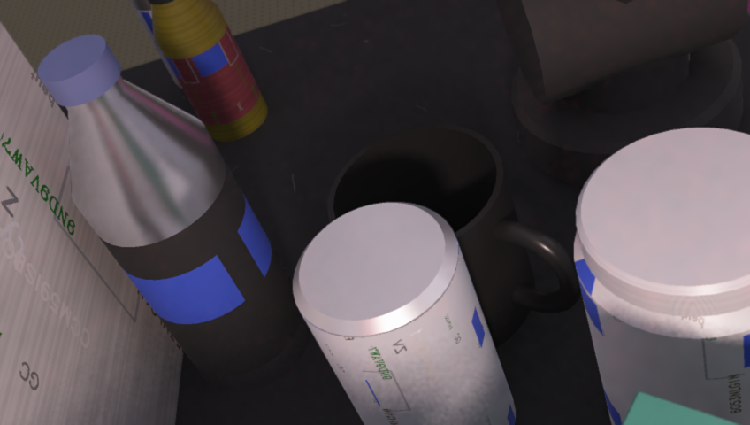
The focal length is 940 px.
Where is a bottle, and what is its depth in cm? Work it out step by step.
Location: (175, 220)
Endpoints: (112, 253), (228, 168)
Apparent size = √((228 - 112)² + (253 - 168)²) = 144 px
Physical size ≈ 6.4 cm
Depth = focal length × physical size / apparent size = 940 × 6.4 / 144 = 41.8 cm
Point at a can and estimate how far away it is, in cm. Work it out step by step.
Location: (401, 320)
Endpoints: (325, 355), (478, 301)
Apparent size = √((478 - 325)² + (355 - 301)²) = 162 px
Physical size ≈ 6.3 cm
Depth = focal length × physical size / apparent size = 940 × 6.3 / 162 = 36.6 cm
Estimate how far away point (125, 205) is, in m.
0.393
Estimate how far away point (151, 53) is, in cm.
231.6
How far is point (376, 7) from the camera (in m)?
0.704
